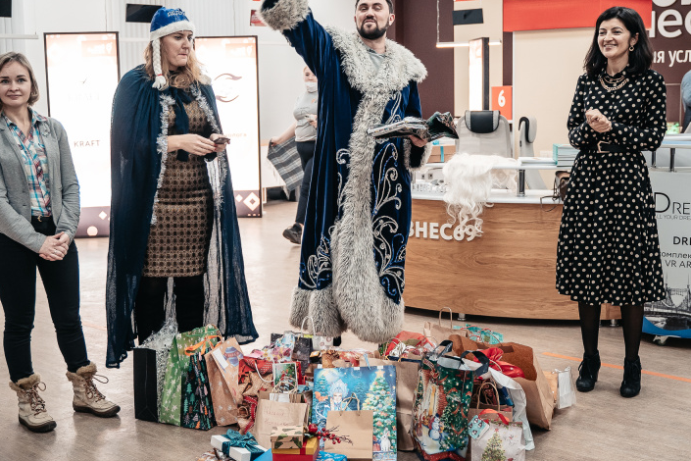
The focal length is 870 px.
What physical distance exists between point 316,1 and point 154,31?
1038 cm

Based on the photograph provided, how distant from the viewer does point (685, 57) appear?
479 inches

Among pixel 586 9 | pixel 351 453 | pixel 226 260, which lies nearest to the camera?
pixel 351 453

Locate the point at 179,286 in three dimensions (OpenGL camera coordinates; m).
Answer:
(-0.72, -0.25, -3.80)

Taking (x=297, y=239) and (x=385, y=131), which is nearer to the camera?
(x=385, y=131)

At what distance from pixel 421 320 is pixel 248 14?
817 cm

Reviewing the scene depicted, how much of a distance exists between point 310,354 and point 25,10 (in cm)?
796

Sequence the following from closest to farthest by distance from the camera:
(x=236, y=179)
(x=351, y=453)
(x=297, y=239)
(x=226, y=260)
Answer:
(x=351, y=453), (x=226, y=260), (x=297, y=239), (x=236, y=179)

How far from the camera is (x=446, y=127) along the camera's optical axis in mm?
3467

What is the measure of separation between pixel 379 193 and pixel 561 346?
69.2 inches

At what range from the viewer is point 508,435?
3026 mm

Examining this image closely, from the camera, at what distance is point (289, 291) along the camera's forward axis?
20.2ft

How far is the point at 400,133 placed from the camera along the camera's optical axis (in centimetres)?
343

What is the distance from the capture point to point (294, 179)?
8598mm

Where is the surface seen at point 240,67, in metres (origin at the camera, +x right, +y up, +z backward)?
(-1.19, 1.85, -9.88)

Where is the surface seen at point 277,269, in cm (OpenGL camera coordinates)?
(-54, -31, -700)

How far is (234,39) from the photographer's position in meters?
9.85

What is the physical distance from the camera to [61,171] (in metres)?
3.50

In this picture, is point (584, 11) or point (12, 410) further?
point (584, 11)

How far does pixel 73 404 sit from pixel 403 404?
4.86 feet

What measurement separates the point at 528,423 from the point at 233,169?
6999mm

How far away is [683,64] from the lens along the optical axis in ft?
40.0
